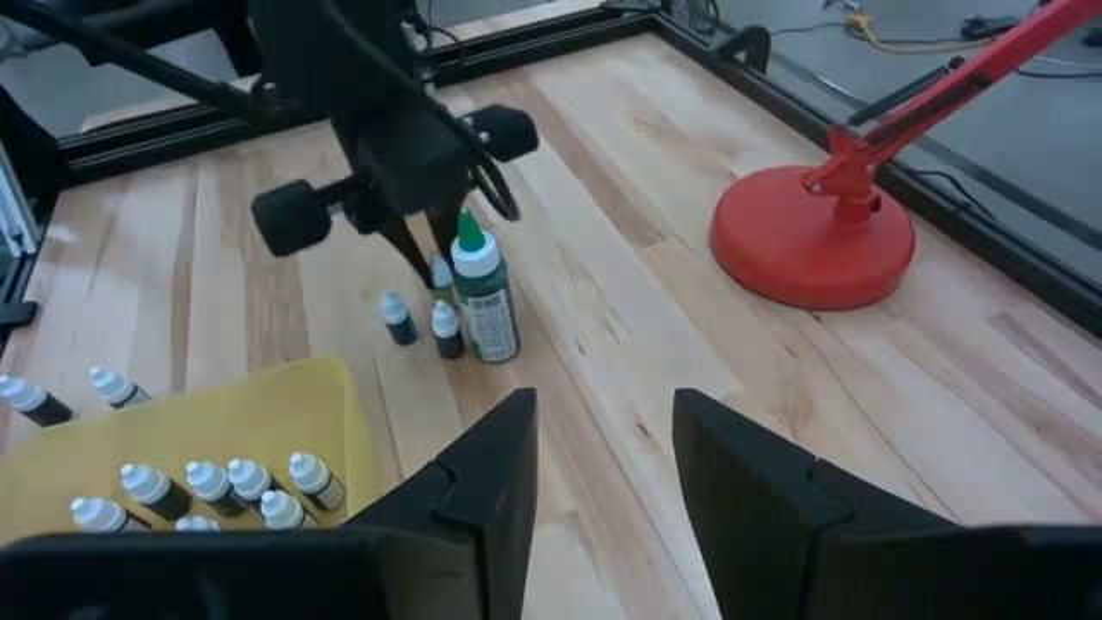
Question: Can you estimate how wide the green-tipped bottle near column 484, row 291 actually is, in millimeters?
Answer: approx. 32 millimeters

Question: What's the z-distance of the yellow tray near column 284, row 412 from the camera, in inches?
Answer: approx. 13.1 inches

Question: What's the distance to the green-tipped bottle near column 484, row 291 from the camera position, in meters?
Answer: approx. 0.341 meters

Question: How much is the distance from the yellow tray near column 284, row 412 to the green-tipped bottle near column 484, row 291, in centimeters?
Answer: approx. 13.9 centimeters

